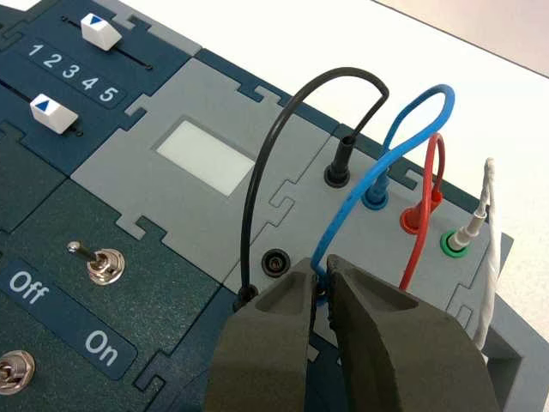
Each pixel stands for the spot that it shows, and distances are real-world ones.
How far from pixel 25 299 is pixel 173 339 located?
7.0 centimetres

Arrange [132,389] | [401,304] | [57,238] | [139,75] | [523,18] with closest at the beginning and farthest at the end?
[401,304] → [132,389] → [57,238] → [139,75] → [523,18]

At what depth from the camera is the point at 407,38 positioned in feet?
1.114

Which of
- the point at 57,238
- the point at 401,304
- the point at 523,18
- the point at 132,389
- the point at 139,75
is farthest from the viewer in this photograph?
the point at 523,18

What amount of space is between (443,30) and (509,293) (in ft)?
0.822

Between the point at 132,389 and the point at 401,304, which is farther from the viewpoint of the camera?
the point at 132,389

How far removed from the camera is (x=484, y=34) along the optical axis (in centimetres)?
32.0

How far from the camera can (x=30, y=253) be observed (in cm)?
17.9

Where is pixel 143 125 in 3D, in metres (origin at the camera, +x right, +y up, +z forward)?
(-0.071, 0.044, 0.206)

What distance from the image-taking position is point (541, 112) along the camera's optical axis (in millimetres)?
305

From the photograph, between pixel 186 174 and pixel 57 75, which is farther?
pixel 57 75

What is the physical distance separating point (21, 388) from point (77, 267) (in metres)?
0.051

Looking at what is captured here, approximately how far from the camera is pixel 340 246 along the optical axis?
0.177m

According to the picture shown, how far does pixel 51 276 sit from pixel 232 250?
0.272 ft

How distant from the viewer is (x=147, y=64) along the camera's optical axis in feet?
0.725

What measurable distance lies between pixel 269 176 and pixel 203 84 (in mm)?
72

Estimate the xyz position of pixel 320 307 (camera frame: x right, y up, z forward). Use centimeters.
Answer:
(2.1, -4.6, 16.5)

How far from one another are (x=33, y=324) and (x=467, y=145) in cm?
31.4

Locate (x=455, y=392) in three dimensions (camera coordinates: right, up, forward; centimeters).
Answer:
(3.5, -3.6, 6.8)

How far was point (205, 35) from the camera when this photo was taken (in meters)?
0.343

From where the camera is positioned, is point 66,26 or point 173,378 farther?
point 66,26

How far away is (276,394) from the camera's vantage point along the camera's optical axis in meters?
0.069

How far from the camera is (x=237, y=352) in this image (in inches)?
2.83
